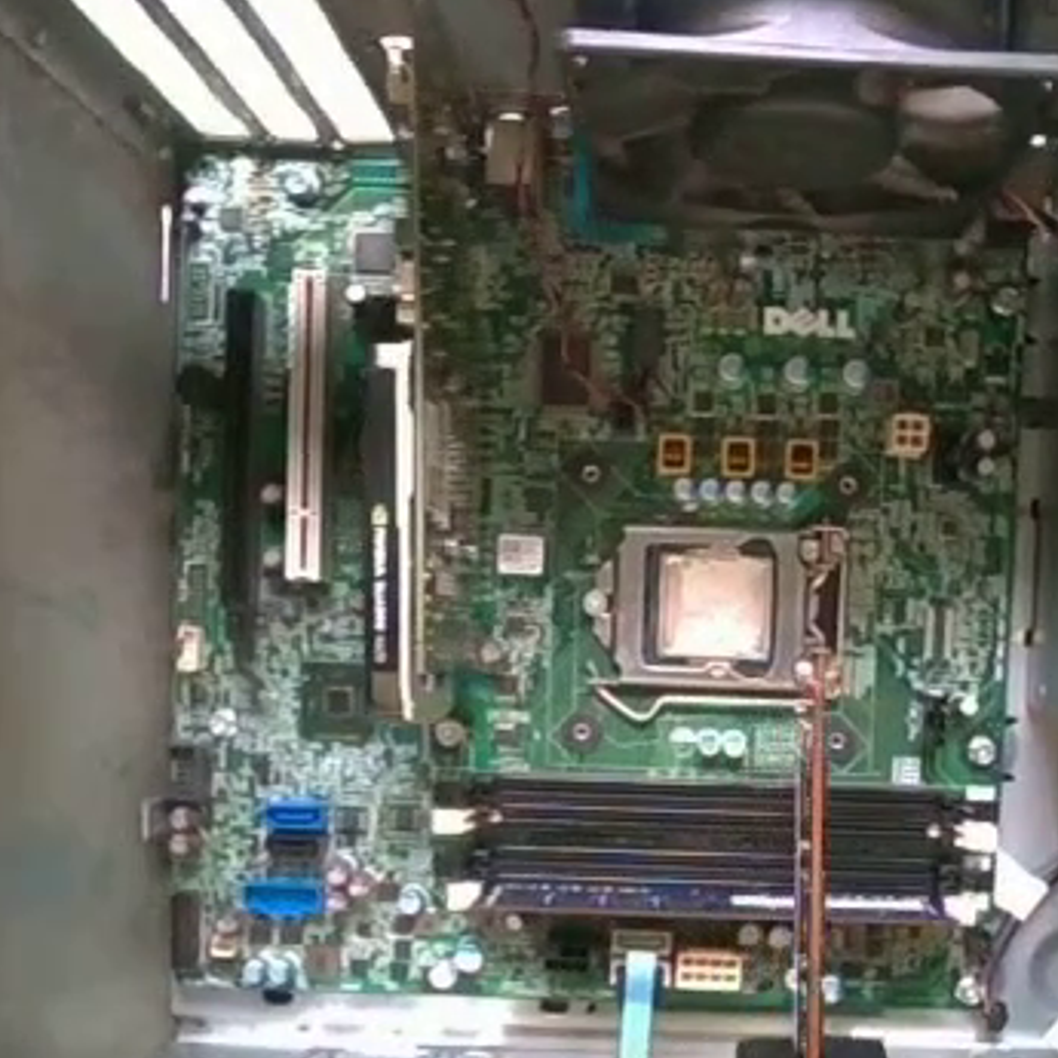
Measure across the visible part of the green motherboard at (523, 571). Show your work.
True size ≈ 24.3 cm
Edges: (178, 553), (1008, 598)
Size in pixels = sqrt((1008 - 178)^2 + (598 - 553)^2) = 831 px
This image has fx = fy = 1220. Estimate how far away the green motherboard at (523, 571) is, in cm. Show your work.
Depth = focal length * true size / size in pixels = 1220 * 24.3 / 831 = 35.7 cm
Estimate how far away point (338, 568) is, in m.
0.352
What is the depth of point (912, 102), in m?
0.227
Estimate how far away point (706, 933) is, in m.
0.355
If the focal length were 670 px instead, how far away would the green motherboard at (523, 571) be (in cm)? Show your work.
Depth = focal length * true size / size in pixels = 670 * 24.3 / 831 = 19.6 cm
